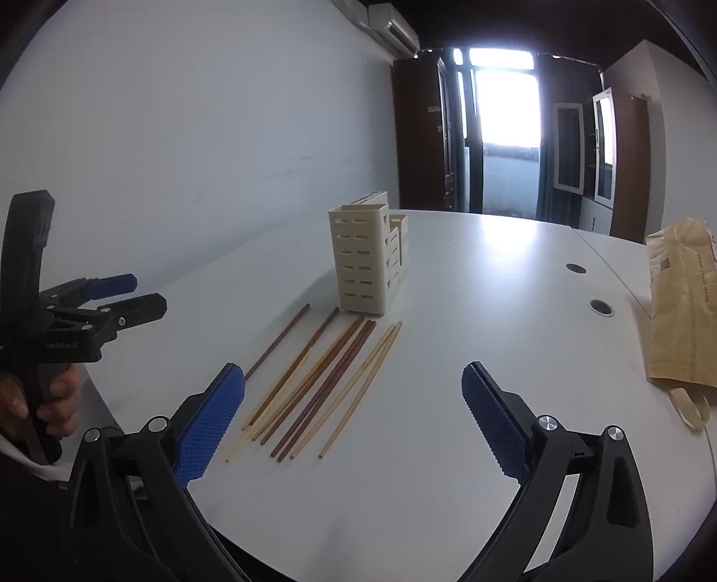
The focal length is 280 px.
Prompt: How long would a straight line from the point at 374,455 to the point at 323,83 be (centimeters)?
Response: 160.9 centimeters

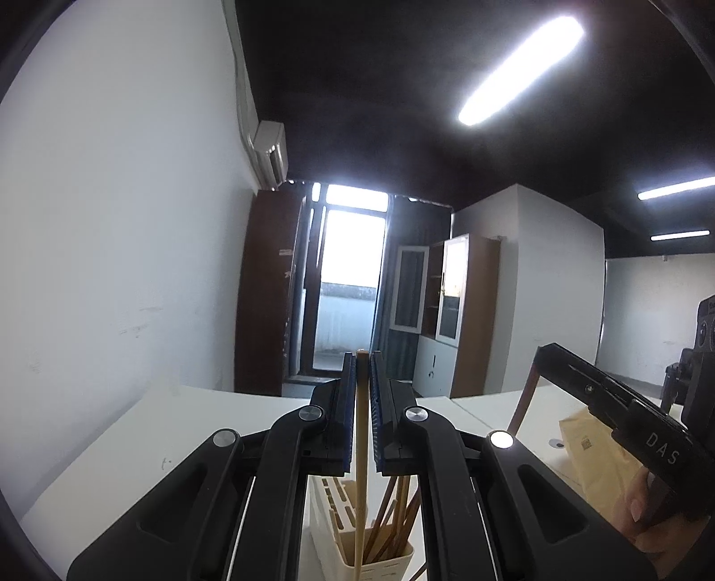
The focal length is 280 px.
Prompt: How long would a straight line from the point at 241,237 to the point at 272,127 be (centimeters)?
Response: 89.8 centimeters

